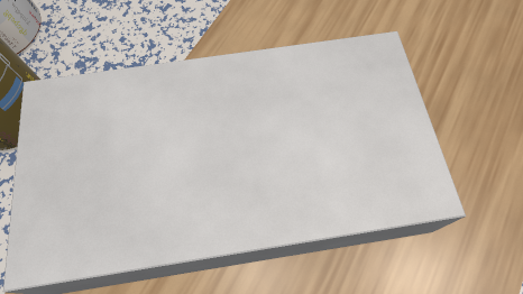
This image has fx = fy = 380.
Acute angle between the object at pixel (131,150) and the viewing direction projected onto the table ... 83 deg
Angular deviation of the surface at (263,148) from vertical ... 90 deg
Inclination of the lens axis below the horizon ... 66 deg
